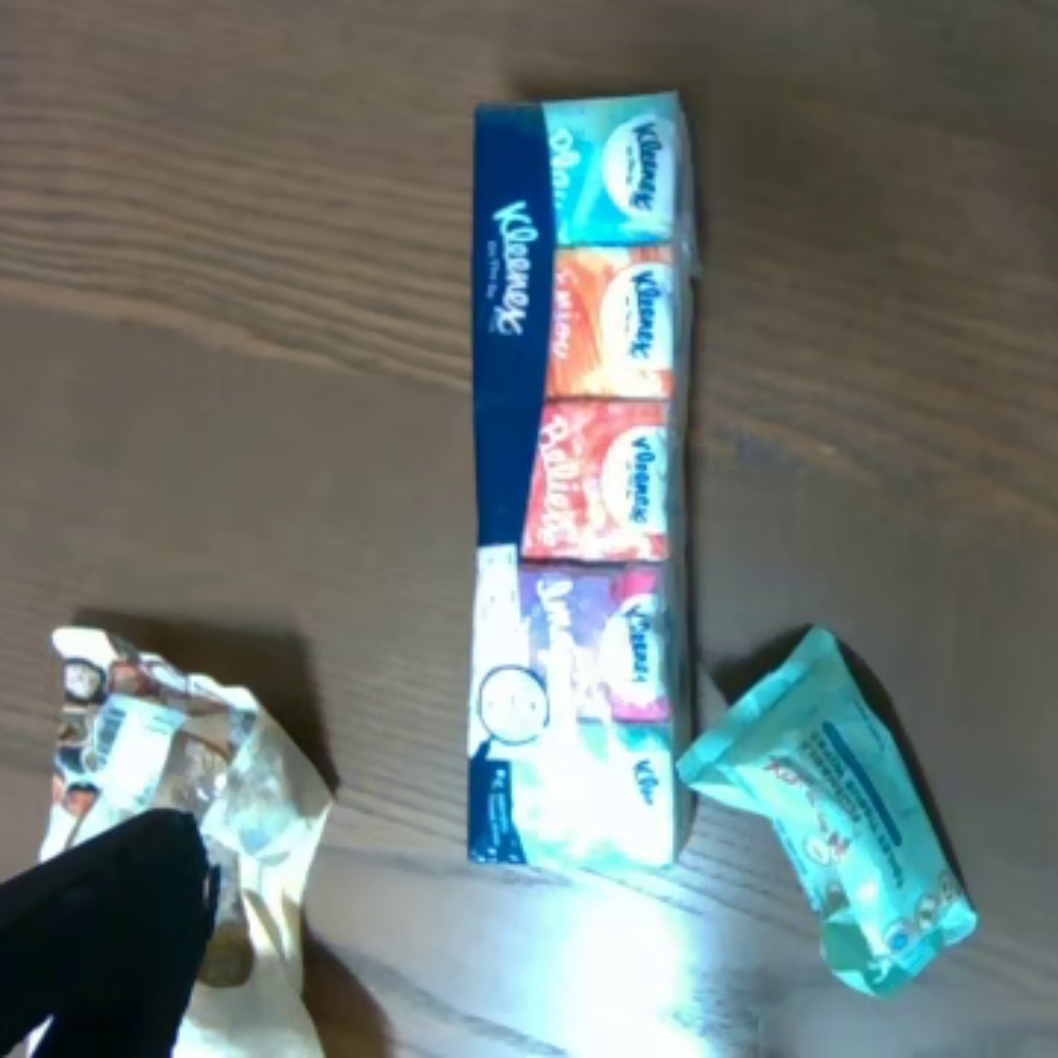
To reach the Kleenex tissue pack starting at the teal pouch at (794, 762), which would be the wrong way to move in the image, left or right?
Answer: right
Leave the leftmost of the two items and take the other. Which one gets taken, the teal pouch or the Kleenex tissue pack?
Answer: the teal pouch
